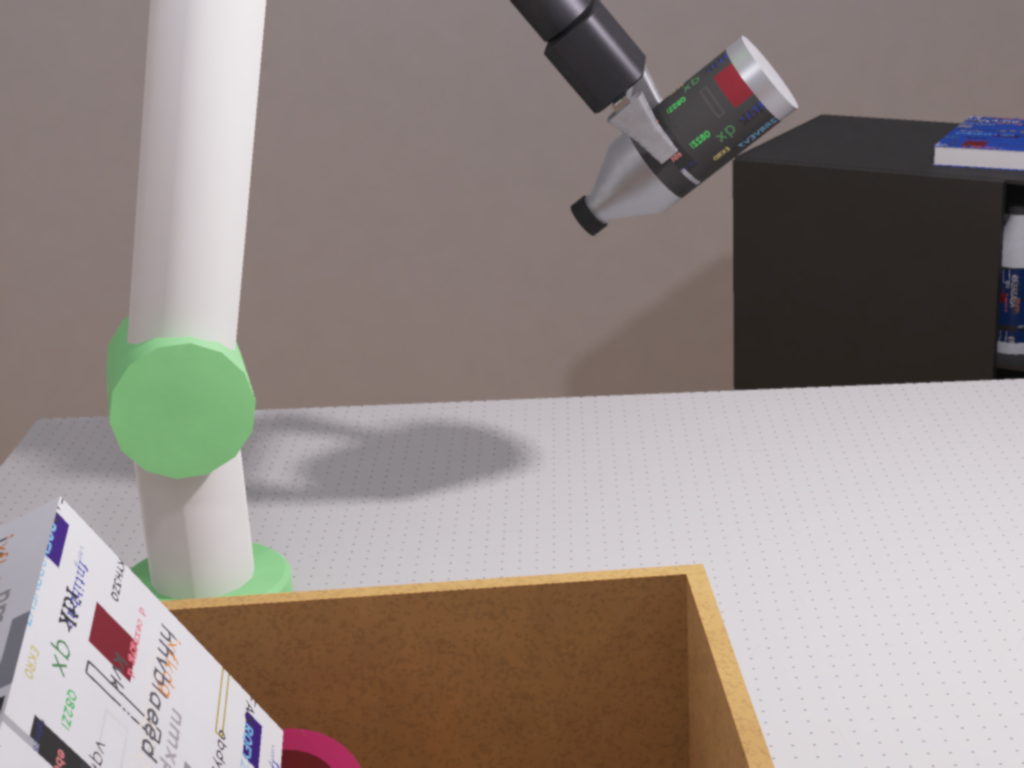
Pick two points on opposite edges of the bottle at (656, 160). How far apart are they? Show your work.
Actual size ≈ 18.8 cm
Opposite edges: (578, 222), (773, 69)
Size in pixels = √((773 - 578)² + (222 - 69)²) = 248 px
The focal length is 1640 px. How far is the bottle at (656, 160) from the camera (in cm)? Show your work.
Distance = focal length × actual size / size in pixels = 1640 × 18.8 / 248 = 124.3 cm
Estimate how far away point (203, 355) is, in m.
1.17
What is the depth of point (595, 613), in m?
0.95
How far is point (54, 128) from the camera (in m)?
3.28
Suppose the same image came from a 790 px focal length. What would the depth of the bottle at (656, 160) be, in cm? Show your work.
Distance = focal length × actual size / size in pixels = 790 × 18.8 / 248 = 59.9 cm
